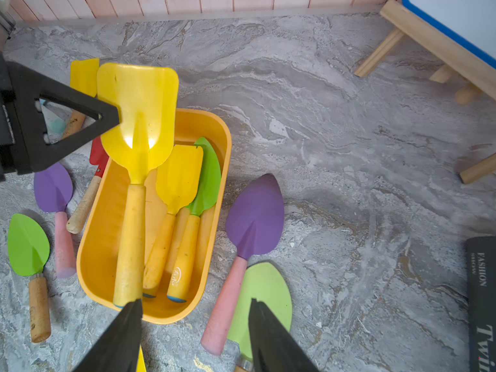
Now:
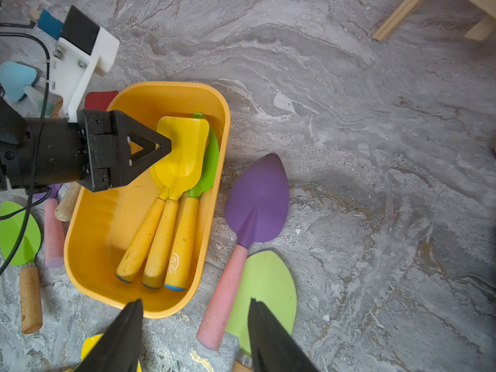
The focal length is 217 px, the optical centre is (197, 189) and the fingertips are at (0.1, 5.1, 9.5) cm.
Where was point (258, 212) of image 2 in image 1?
[256, 226]
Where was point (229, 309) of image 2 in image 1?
[231, 316]
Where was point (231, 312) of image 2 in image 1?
[233, 319]
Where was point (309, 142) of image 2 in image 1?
[301, 164]
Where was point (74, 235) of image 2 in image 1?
[86, 245]
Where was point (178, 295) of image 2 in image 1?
[181, 304]
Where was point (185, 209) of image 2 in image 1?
[187, 226]
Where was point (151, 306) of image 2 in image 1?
[155, 312]
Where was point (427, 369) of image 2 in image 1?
[409, 371]
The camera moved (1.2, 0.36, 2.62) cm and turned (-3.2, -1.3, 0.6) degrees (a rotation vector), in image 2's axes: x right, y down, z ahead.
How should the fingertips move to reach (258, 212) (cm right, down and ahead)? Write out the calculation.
In image 1: (256, 226)
Lens distortion: small
With the camera's turn undone = (256, 226) rotated by (3.2, 1.3, -0.6) degrees = (261, 213)
Disparity in x = 261 - 258 = 3 px, too small to triangulate
Depth ≈ 26.8 cm
Right of the camera ≈ 7.7 cm
Down from the camera ≈ 2.6 cm
Offset = (right, down, depth) - fingertips = (7.7, 2.6, 26.8) - (0.1, 5.1, 9.5) = (7.6, -2.5, 17.3) cm
If I closed now, would that point be between the fingertips? no
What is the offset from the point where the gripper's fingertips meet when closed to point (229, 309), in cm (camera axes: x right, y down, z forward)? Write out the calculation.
In image 1: (231, 316)
Lens distortion: small
With the camera's turn undone = (231, 316) rotated by (3.2, 1.3, -0.6) degrees = (236, 300)
Disparity in y = 300 - 309 = -9 px, too small to triangulate
Depth ≈ 23.1 cm
Right of the camera ≈ 3.5 cm
Down from the camera ≈ 11.9 cm
Offset = (right, down, depth) - fingertips = (3.5, 11.9, 23.1) - (0.1, 5.1, 9.5) = (3.4, 6.8, 13.6) cm
If I closed now, would that point be between the fingertips? no
